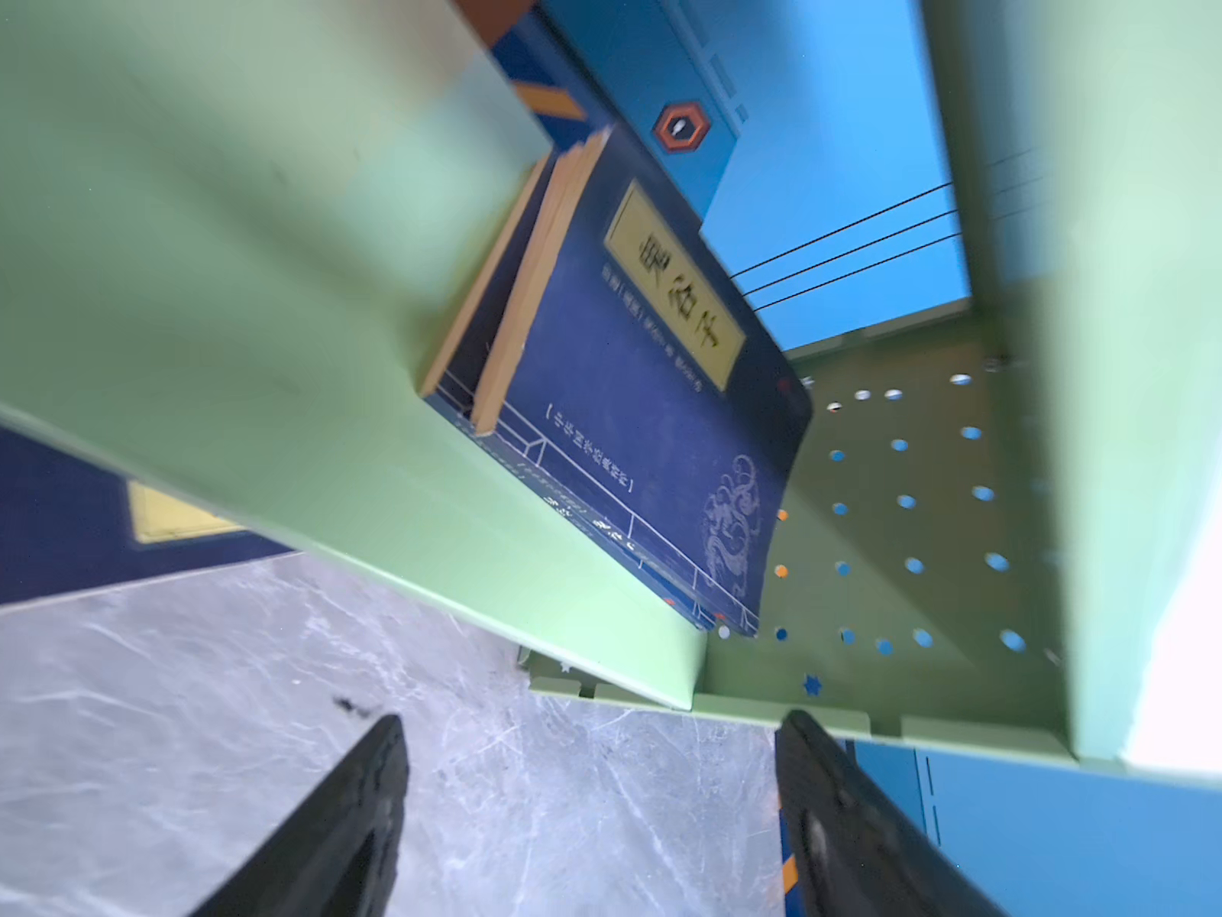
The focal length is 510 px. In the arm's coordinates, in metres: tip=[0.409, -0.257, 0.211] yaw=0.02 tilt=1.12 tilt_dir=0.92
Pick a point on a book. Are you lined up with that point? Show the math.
Book: at (612, 371)
Going straight down, the gripper lands at: (202, 687)
Error right in the picture ≈ 0.060 m
Error up in the picture ≈ 0.106 m
Picture right, in the arm's axes = (cos(yaw), sin(yaw)) = (cos(0.02), sin(0.02)) = (1.000, 0.020)
Picture up, in the arm's axes = (-sin(yaw), cos(yaw)) = (-0.020, 1.000)
Move = error right × picture right + error up × picture up = 0.060 × (1.000, 0.020) + 0.106 × (-0.020, 1.000) = (0.058, 0.107) m
New position = tip + move = (0.409, -0.257) + (0.058, 0.107) = (0.467, -0.150) m
Distance to move = √(0.058² + 0.107²) = 0.122 m
Lined up (within 0.02 m)? 0.122 ≥ 0.02, so no
